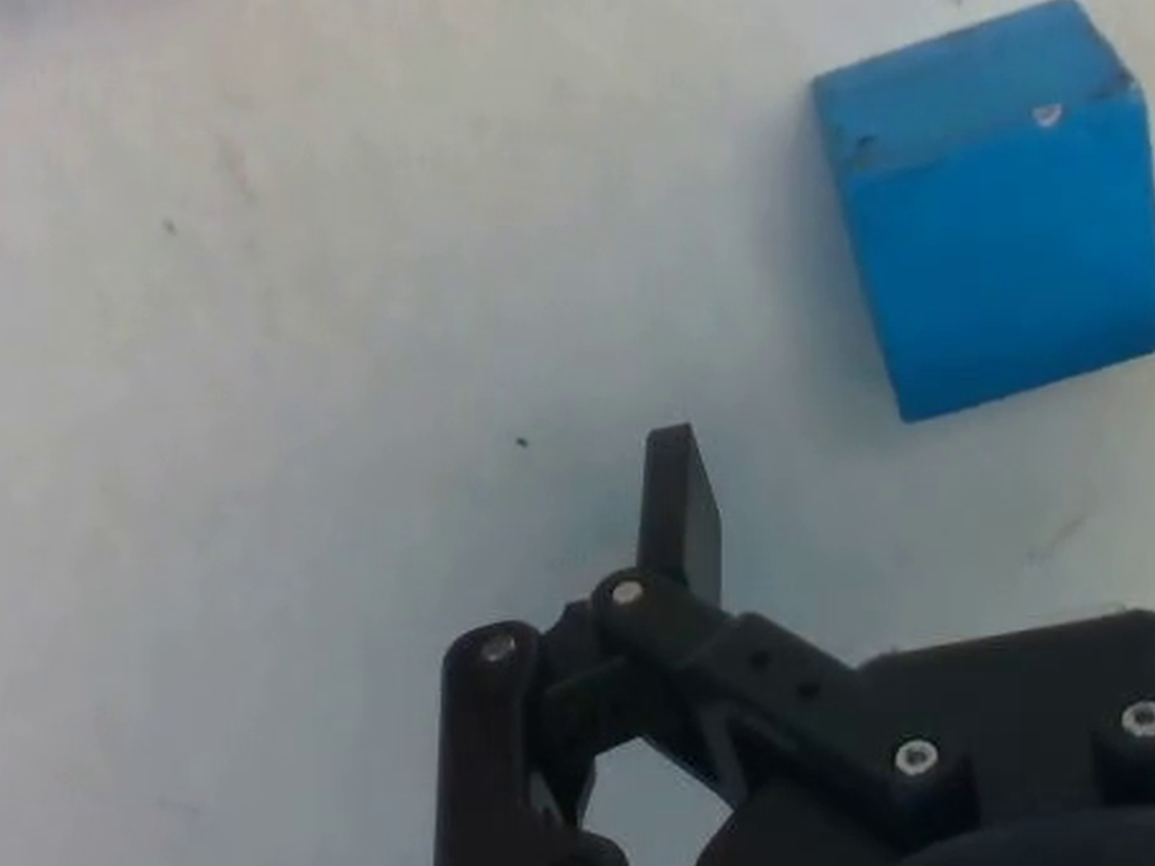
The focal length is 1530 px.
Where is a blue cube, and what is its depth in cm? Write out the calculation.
Position in the image: (989, 145)
Endpoints: (855, 249), (1151, 162)
Apparent size = √((1151 − 855)² + (249 − 162)²) = 309 px
Real size ≈ 5.0 cm
Depth = focal length × real size ÷ apparent size = 1530 × 5.0 ÷ 309 = 24.8 cm
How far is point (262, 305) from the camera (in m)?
0.30
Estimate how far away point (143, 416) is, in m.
0.32
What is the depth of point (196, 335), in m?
0.31
